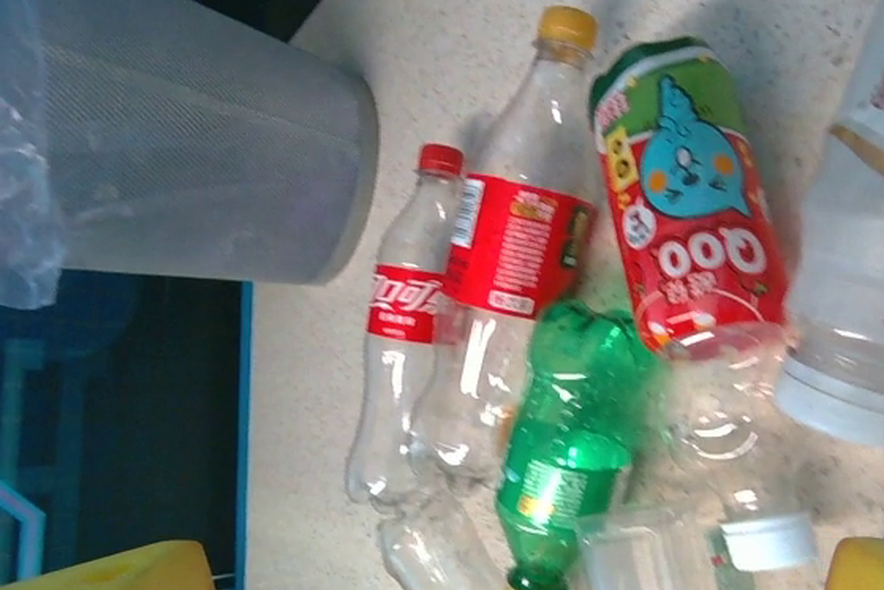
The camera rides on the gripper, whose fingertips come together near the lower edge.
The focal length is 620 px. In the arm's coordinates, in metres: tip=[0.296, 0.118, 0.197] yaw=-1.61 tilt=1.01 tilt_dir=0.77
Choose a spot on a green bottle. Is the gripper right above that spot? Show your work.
Green bottle: pixel (570, 415)
Spot straight below the gripper: (876, 503)
Error right in the picture: about -0.119 m
Error up in the picture: about 0.032 m
Picture right, in the arm's axes = (cos(yaw), sin(yaw)) = (cos(-1.61), sin(-1.61)) = (-0.039, -0.999)
Picture up, in the arm's axes = (-sin(yaw), cos(yaw)) = (0.999, -0.039)
Move = error right * picture right + error up * picture up = -0.119 * (-0.039, -0.999) + 0.032 * (0.999, -0.039) = (0.037, 0.118) m
Target = tip + move = (0.296, 0.118) + (0.037, 0.118) = (0.333, 0.236) m
Distance to move = sqrt(0.037^2 + 0.118^2) = 0.124 m
Lined up (within 0.02 m)? 0.124 >= 0.02, so no
